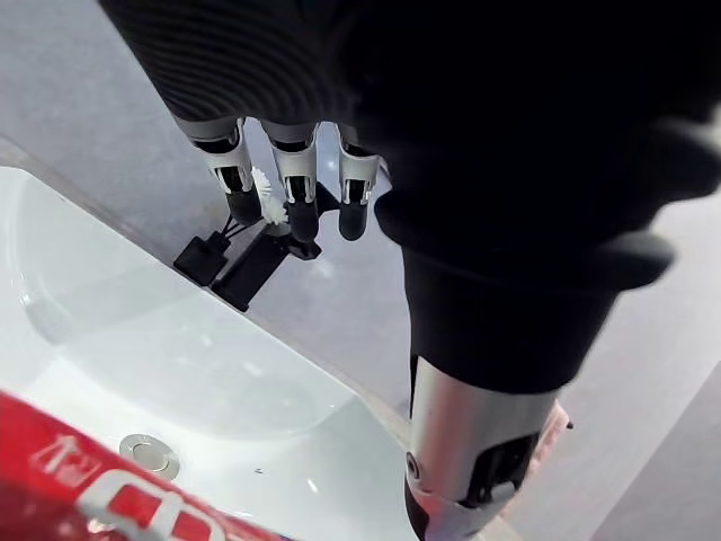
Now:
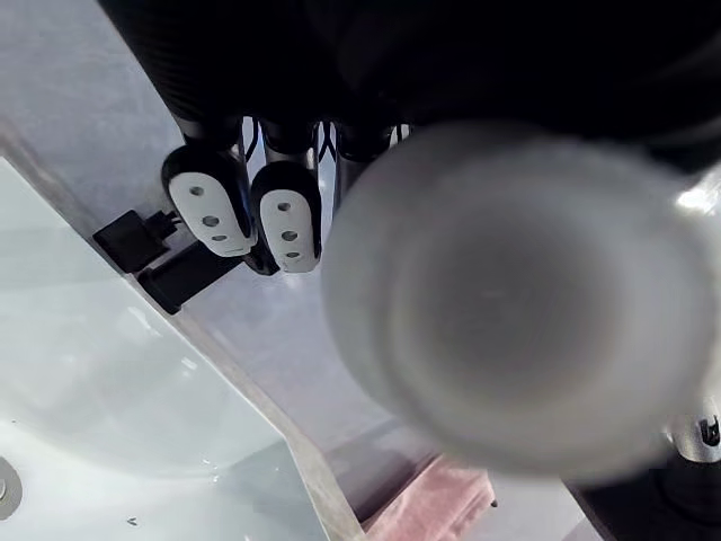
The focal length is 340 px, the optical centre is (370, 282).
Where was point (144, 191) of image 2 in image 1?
[196, 219]
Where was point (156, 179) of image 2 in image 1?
[204, 207]
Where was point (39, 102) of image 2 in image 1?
[102, 170]
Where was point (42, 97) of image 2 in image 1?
[103, 166]
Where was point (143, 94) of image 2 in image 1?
[176, 142]
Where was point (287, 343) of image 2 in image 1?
[338, 318]
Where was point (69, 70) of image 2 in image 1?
[116, 139]
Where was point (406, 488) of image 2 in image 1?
hidden
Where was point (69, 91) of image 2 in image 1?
[121, 156]
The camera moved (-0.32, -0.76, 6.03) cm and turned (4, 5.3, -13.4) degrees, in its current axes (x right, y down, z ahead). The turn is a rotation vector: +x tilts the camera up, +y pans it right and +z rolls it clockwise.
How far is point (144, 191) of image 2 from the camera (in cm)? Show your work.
Same point in image 1: (196, 219)
Lens distortion: small
Without the rotation = (196, 219) rotated by (-4, -5.3, 13.4) degrees = (175, 197)
Disparity in x = 175 − 144 = 31 px
Pixels from centre = 175 − 370 = -195 px
Depth = (focal length × move right − pixels from centre × move ahead) / disparity = (340 × (-0.32) − (-195) × 6.03) / 31 = (-108.8 − (-1175.85)) / 31 = 1067.05 / 31 = 34.4 cm
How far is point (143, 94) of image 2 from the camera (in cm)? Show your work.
Same point in image 1: (176, 142)
Lens distortion: small
Without the rotation = (176, 142) rotated by (-4, -5.3, 13.4) degrees = (176, 117)
Disparity in x = 176 − 143 = 33 px
Pixels from centre = 176 − 370 = -194 px
Depth = (focal length × move right − pixels from centre × move ahead) / disparity = (340 × (-0.32) − (-194) × 6.03) / 33 = (-108.8 − (-1169.82)) / 33 = 1061.02 / 33 = 32.2 cm
